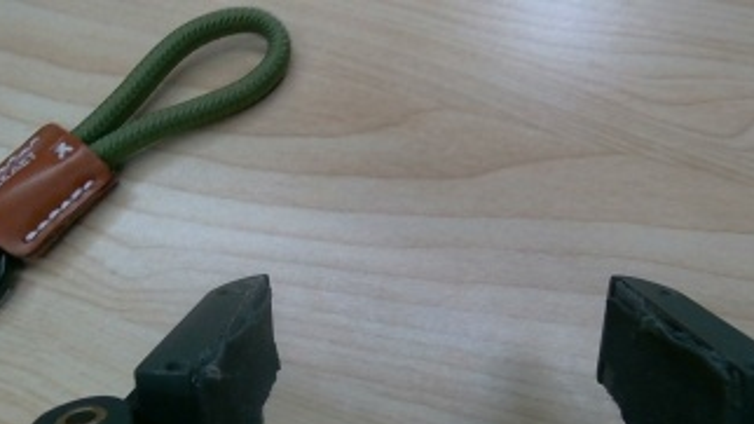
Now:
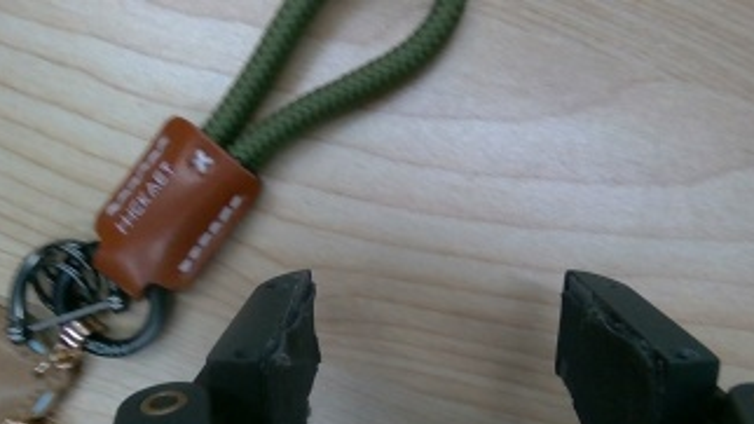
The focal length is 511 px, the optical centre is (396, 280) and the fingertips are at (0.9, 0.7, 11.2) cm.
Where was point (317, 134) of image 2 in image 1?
[167, 147]
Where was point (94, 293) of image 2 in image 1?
out of view
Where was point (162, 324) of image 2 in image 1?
out of view
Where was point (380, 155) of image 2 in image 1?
[219, 162]
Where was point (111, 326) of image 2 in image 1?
out of view
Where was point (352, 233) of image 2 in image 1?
[196, 221]
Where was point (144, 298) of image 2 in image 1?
out of view
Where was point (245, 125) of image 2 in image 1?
[107, 131]
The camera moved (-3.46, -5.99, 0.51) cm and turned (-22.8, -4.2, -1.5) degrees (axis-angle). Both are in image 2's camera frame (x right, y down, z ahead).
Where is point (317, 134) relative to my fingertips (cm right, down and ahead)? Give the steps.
In image 1: (167, 147)
Lens distortion: small
Corrected for the turn = (167, 147) rotated by (22.8, 4.2, 1.5) degrees = (175, -108)
Disparity in y = -108 - 134 = -242 px
Pixels from centre = -108 - 280 = -388 px
Depth = (focal length · move down - pixels from centre · move ahead) / disparity = (511 · (-5.99) - (-388) · 0.51) / (-242) = (-3060.89 - (-197.88)) / (-242) = -2863.01 / (-242) = 11.8 cm
Right of the camera = (x - centre x) · depth / focal length = (317 - 396) · 11.8 / 511 = -1.8 cm
Down from the camera = (y - centre y) · depth / focal length = (134 - 280) · 11.8 / 511 = -3.4 cm
Offset = (right, down, depth) - fingertips = (-1.8, -3.4, 11.8) - (0.9, 0.7, 11.2) = (-2.7, -4.1, 0.6) cm
Is that point where the fingertips would close? no
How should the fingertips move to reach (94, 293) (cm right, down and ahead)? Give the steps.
In image 1: out of view, so can't triangulate
Estimated depth ≈ 11.8 cm
Right of the camera = (x - centre x) · depth / focal length = (94 - 396) · 11.8 / 511 = -7.0 cm
Down from the camera = (y - centre y) · depth / focal length = (293 - 280) · 11.8 / 511 = 0.3 cm
Offset = (right, down, depth) - fingertips = (-7.0, 0.3, 11.8) - (0.9, 0.7, 11.2) = (-7.9, -0.4, 0.6) cm
Is that point where the fingertips would close? no
